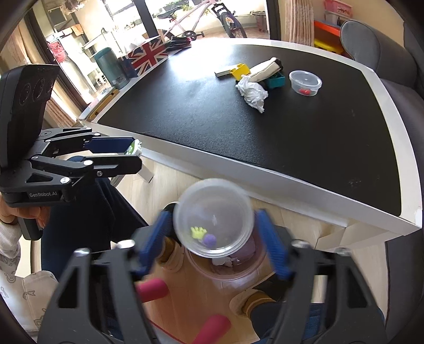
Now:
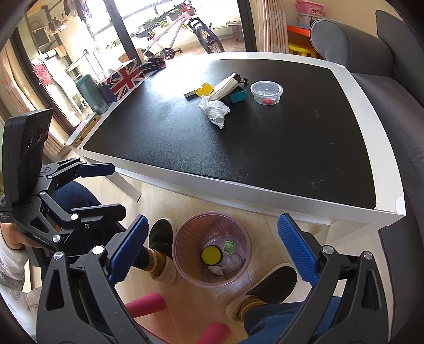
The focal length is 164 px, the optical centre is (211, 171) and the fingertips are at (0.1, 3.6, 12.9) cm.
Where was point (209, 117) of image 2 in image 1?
[246, 99]
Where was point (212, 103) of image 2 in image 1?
[251, 84]
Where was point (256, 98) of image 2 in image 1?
[294, 87]
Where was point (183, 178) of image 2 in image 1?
[215, 161]
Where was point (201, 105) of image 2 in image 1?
[240, 85]
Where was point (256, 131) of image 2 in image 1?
[295, 121]
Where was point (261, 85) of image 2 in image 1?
[300, 74]
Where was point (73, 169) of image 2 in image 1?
[80, 138]
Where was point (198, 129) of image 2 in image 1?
[234, 110]
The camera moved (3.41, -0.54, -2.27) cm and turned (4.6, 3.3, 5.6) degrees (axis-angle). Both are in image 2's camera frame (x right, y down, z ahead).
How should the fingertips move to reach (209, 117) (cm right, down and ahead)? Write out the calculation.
Match in image 1: (246, 99)
Lens distortion: too large to triangulate
Estimated depth: about 26.4 cm
Right of the camera: about -0.4 cm
Down from the camera: about -9.1 cm
From the fingertips = (right, down, depth) - fingertips = (-0.4, -9.1, 26.4) - (0.1, 3.6, 12.9) = (-0.5, -12.7, 13.5) cm
Between the fingers? no
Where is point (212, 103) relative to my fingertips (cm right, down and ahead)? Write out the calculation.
Match in image 1: (251, 84)
Lens distortion: too large to triangulate
Estimated depth: about 25.7 cm
Right of the camera: about 0.1 cm
Down from the camera: about -11.4 cm
From the fingertips = (right, down, depth) - fingertips = (0.1, -11.4, 25.7) - (0.1, 3.6, 12.9) = (0.0, -15.0, 12.8) cm
Between the fingers? no
